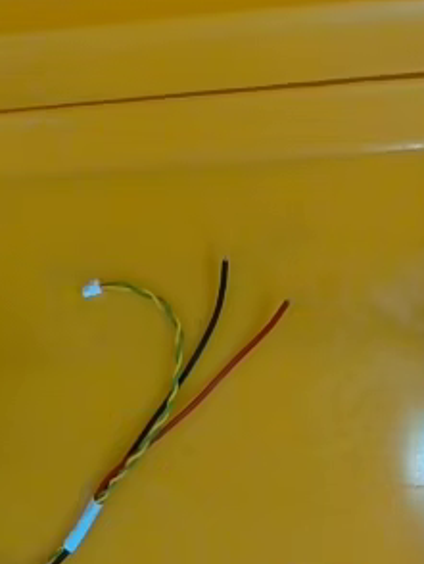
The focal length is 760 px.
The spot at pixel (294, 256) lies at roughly 237 millimeters from the camera.
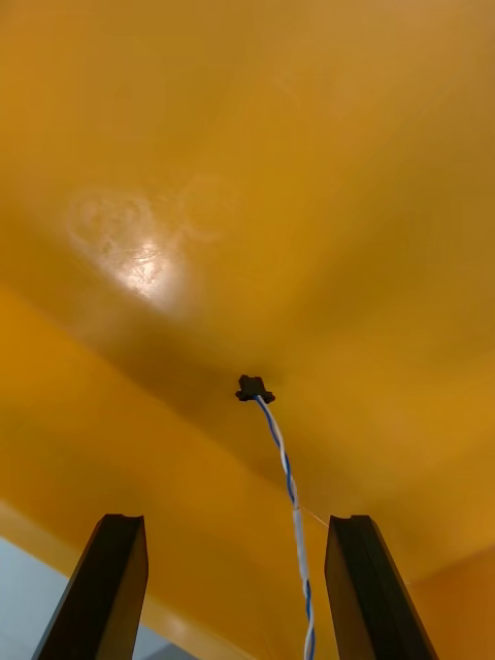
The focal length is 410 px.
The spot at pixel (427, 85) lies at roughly 108 millimeters from the camera.
